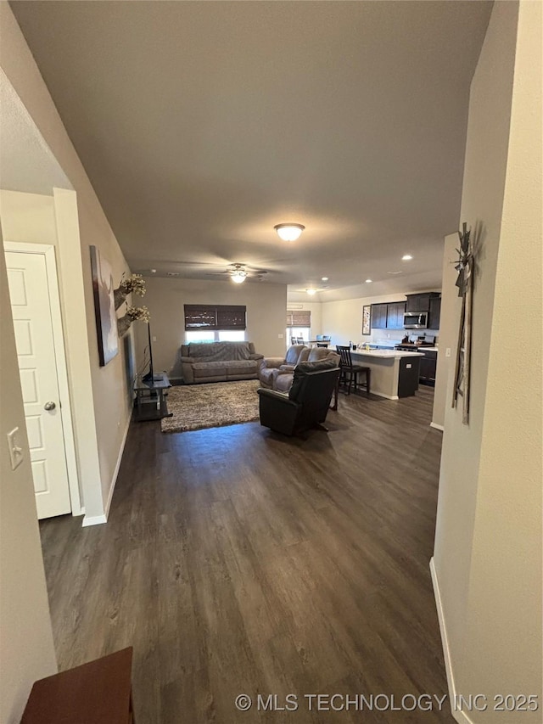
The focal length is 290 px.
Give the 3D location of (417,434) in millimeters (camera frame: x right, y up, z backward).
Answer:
(2008, -995, -4059)

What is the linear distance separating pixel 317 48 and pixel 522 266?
3.95ft

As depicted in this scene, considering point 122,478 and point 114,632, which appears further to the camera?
point 122,478

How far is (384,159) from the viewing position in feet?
6.81

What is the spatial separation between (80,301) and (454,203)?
3.33m

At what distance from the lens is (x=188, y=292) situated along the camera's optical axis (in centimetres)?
761

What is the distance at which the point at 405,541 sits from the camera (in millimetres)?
2072

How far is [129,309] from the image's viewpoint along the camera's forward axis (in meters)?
4.10

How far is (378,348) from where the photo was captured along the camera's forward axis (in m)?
7.75

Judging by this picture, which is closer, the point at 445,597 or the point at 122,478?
the point at 445,597

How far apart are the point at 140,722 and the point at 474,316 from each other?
2.06m

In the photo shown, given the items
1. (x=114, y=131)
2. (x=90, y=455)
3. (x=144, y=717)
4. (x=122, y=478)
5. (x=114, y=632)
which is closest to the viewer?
(x=144, y=717)

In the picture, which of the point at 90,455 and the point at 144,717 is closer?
the point at 144,717

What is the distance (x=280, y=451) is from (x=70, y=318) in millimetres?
2493

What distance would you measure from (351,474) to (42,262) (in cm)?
315

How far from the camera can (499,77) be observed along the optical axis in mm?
1000

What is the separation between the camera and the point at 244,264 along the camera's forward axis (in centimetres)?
565

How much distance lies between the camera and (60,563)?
1888 millimetres

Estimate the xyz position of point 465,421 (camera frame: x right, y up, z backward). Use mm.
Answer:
(832, -255, -1263)

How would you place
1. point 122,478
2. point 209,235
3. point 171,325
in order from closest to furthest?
point 122,478 < point 209,235 < point 171,325

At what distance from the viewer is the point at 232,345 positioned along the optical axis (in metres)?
7.83

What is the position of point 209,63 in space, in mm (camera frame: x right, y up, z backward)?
(-271, 1315, -1295)

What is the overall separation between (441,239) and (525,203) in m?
3.70
